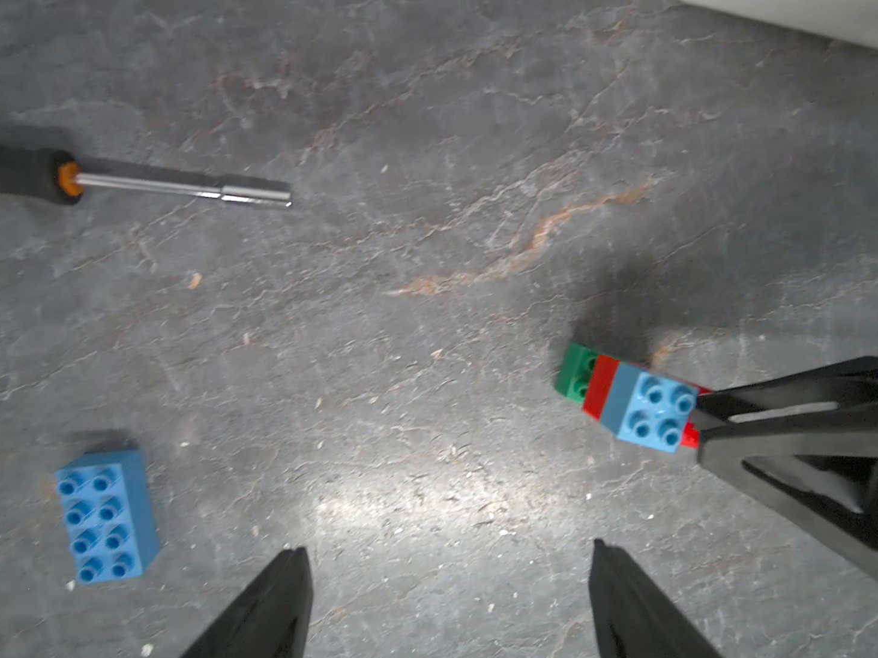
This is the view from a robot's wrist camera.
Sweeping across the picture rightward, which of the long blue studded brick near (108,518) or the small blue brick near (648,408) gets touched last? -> the small blue brick
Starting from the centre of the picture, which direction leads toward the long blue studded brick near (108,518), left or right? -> left
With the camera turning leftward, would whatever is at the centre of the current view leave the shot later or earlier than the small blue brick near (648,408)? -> later
